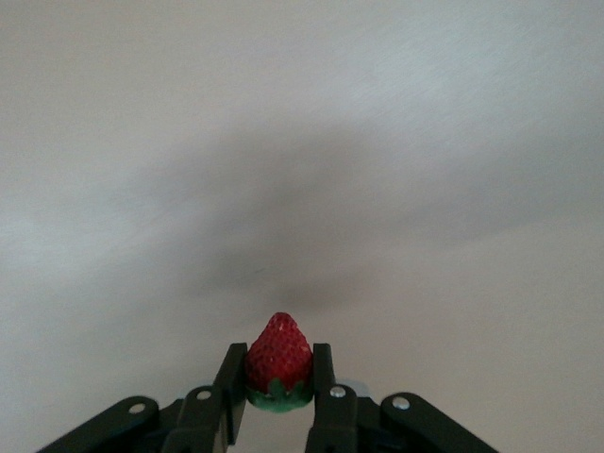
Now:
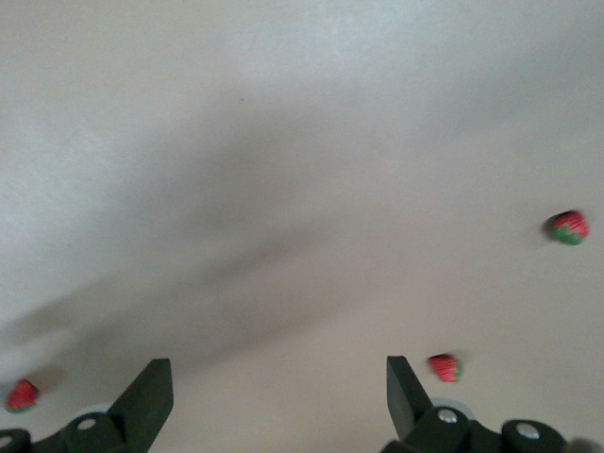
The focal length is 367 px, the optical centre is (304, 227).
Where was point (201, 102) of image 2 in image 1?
[208, 269]
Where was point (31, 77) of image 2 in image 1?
[26, 229]
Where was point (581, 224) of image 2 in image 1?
out of view
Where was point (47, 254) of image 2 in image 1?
[22, 409]
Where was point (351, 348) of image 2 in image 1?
out of view
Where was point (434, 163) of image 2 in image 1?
[493, 359]
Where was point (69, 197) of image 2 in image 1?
[53, 352]
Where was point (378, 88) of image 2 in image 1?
[425, 269]
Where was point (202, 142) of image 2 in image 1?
[206, 310]
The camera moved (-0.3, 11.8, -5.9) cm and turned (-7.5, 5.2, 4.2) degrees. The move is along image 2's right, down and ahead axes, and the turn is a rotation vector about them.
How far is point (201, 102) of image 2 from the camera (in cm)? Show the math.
In image 1: (208, 269)
Lens distortion: small
Corrected for the turn = (208, 269) rotated by (7.5, -5.2, -4.2) degrees = (174, 230)
Parallax in y = 230 - 102 = 128 px
Pixels from centre = 230 - 227 = 3 px
Depth = (focal length * move down - pixels from centre * move ahead) / parallax = (367 * 11.8 - 3 * (-5.9)) / 128 = (4330.6 - (-17.7)) / 128 = 4348.3 / 128 = 34.0 cm
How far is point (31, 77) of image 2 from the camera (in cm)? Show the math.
In image 1: (26, 229)
Lens distortion: small
Corrected for the turn = (26, 229) rotated by (7.5, -5.2, -4.2) degrees = (-33, 202)
Parallax in y = 202 - 77 = 125 px
Pixels from centre = 202 - 227 = -25 px
Depth = (focal length * move down - pixels from centre * move ahead) / parallax = (367 * 11.8 - (-25) * (-5.9)) / 125 = (4330.6 - 147.5) / 125 = 4183.1 / 125 = 33.5 cm
